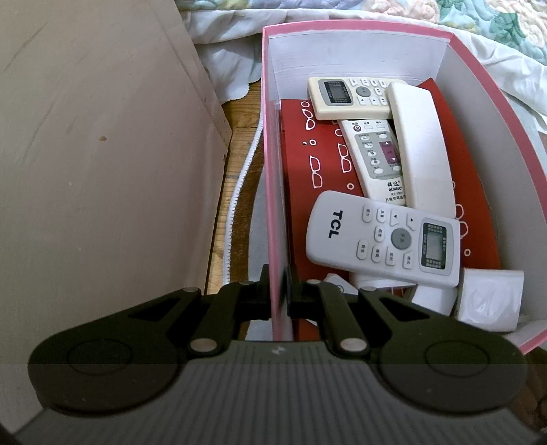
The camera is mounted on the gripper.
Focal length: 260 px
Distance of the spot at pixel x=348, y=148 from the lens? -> Around 22.5 centimeters.
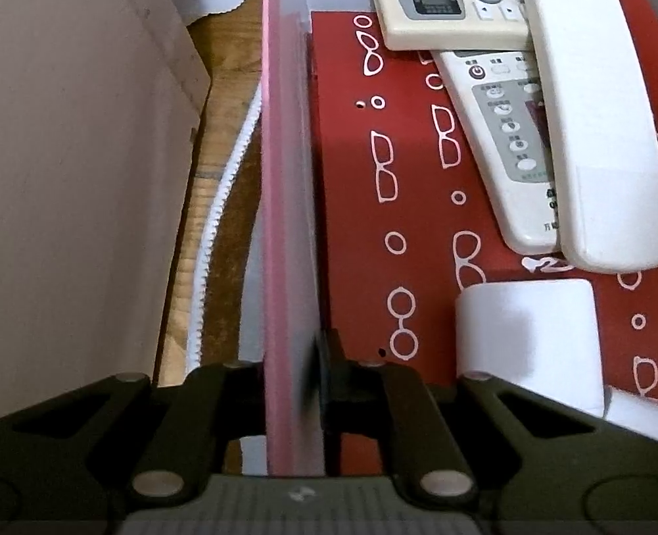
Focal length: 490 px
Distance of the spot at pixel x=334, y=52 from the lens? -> Around 20.9 centimeters.
